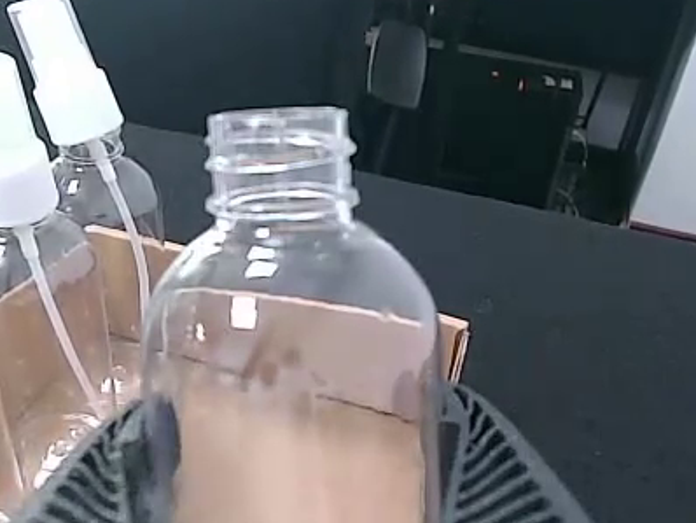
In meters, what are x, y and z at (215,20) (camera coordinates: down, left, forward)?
(-0.236, 0.129, 0.778)

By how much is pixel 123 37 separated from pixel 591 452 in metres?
0.670

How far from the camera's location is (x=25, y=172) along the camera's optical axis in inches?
8.08

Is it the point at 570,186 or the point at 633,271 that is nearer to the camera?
the point at 633,271

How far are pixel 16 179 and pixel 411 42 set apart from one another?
922 mm

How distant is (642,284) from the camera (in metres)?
0.388

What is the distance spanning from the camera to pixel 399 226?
0.412 m

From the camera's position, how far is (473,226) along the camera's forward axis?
0.419 m

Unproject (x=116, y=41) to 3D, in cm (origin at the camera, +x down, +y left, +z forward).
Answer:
(-22.4, 23.5, 80.9)

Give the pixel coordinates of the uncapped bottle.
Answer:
(289, 263)

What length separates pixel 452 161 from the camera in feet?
5.361

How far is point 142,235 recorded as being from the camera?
26.6 cm

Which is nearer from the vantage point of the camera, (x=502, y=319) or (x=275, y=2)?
(x=502, y=319)

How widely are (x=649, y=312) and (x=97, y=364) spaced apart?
249 millimetres

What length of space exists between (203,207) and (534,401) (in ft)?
0.671

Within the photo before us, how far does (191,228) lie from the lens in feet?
1.333

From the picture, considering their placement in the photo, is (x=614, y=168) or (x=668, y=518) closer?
(x=668, y=518)

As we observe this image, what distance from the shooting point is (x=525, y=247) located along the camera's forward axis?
0.406 meters
